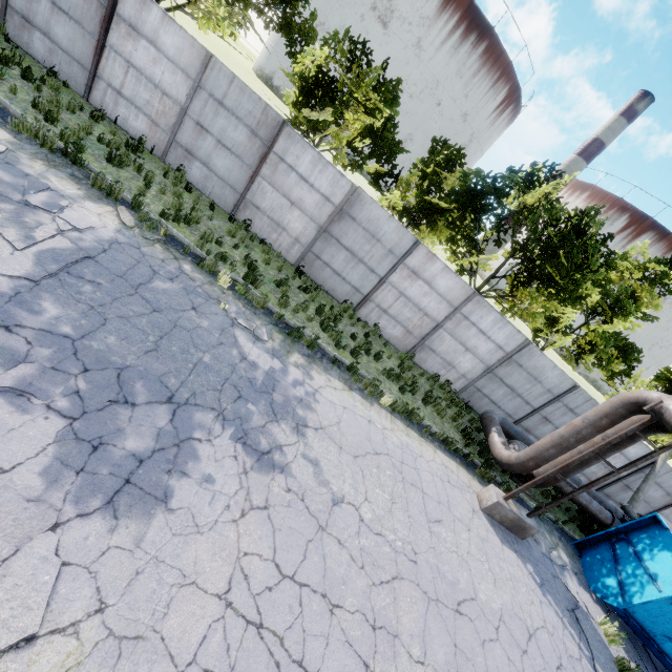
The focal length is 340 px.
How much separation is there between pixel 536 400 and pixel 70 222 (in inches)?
644

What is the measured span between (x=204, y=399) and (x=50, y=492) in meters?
2.47

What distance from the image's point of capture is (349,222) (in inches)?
468

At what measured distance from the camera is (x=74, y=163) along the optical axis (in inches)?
328

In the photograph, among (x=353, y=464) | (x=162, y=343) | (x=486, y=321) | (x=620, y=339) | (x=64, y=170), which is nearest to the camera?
(x=162, y=343)

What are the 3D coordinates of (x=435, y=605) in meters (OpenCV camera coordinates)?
(1.84, 4.98, 6.21)

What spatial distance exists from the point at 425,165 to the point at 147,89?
10.7 meters

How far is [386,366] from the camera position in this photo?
1211cm

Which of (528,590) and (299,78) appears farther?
(299,78)

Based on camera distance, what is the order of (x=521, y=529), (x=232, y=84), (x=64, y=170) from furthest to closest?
(x=232, y=84)
(x=521, y=529)
(x=64, y=170)

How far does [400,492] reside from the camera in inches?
307

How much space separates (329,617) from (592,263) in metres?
14.1

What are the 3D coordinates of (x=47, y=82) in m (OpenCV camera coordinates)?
(-8.59, -7.56, 10.02)

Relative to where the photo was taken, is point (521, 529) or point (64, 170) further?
point (521, 529)

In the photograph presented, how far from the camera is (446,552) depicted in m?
7.40

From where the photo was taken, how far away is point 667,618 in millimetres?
9000

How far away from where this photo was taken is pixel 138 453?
4.71 metres

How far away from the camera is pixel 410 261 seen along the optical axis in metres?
12.2

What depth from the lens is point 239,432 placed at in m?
6.07

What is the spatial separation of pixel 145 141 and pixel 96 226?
6.07 meters

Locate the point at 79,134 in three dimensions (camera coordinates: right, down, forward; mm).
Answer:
(-7038, -5512, 9211)

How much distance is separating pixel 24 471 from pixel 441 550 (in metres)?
7.51

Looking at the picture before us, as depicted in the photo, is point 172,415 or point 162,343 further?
point 162,343
